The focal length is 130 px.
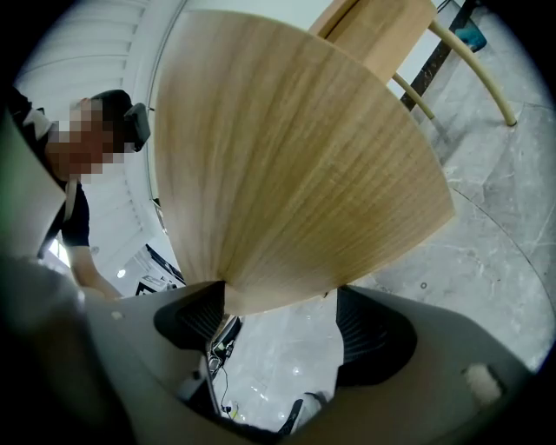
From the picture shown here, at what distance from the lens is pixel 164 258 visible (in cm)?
304.3

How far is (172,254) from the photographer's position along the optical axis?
2559mm

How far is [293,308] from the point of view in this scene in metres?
0.584

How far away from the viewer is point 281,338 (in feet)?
1.686

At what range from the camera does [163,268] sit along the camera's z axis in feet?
17.654

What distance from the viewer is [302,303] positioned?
545 millimetres

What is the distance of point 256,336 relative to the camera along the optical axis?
0.705 metres

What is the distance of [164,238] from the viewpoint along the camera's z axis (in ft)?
7.384
